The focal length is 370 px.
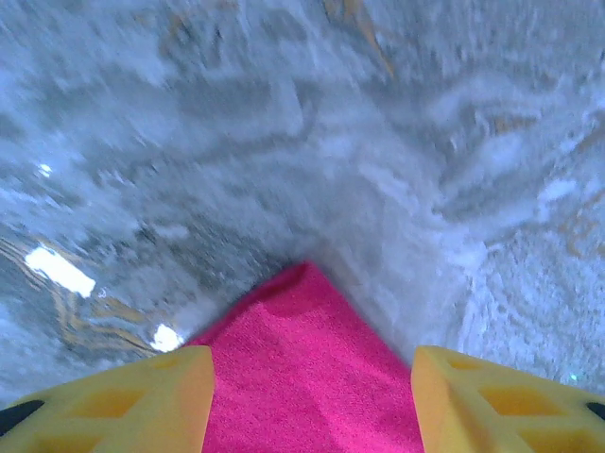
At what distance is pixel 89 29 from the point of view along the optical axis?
0.07 metres

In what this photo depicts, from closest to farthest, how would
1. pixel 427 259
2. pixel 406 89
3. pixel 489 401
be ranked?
pixel 489 401 → pixel 406 89 → pixel 427 259

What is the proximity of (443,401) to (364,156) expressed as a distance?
58 millimetres

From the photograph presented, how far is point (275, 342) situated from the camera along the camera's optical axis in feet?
0.36

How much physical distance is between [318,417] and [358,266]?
57 millimetres

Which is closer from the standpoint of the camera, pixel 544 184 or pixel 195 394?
pixel 195 394

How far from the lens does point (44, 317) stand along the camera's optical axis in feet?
0.31

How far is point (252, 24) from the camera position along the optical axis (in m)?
0.08

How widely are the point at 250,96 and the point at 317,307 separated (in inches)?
2.34

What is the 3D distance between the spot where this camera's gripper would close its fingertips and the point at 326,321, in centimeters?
1.8

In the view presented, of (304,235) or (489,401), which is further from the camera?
(304,235)

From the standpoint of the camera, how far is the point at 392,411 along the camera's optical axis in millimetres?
127

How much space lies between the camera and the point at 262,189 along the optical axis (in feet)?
0.30

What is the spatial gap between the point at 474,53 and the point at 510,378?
7.4 cm

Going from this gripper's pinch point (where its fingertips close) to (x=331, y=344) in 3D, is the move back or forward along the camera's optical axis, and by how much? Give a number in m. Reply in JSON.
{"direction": "forward", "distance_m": 0.019}

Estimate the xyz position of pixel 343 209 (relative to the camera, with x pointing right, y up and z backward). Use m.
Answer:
(0.010, 0.005, -0.099)

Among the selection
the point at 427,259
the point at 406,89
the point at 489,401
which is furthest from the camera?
the point at 427,259

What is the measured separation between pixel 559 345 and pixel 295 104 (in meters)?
0.13

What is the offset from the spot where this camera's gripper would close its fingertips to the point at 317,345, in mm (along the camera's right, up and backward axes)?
(2, -1, -19)

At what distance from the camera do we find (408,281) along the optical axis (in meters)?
0.11

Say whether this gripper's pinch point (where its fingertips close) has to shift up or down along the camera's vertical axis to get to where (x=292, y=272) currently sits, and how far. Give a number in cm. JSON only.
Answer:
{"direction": "up", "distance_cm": 2.3}

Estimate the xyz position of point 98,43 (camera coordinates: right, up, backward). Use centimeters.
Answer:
(-4.2, 3.7, -7.5)

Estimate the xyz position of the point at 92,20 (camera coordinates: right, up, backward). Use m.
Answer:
(-0.043, 0.041, -0.073)

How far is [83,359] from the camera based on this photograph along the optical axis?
0.10m

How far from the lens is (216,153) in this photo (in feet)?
0.29

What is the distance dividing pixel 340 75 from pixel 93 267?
77mm

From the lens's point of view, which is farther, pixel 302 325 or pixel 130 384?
pixel 302 325
